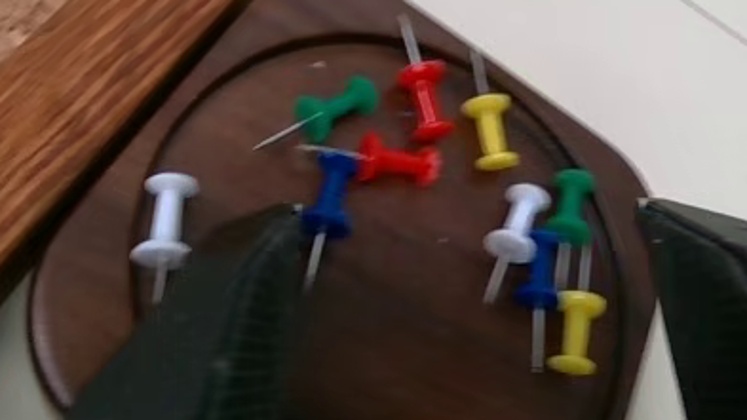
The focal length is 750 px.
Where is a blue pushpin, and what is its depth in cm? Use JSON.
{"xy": [538, 293], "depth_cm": 13.2}
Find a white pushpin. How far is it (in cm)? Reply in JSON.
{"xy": [508, 244], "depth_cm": 13.3}
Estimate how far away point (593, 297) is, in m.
0.13
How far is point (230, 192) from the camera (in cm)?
11.8
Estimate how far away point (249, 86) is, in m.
0.13
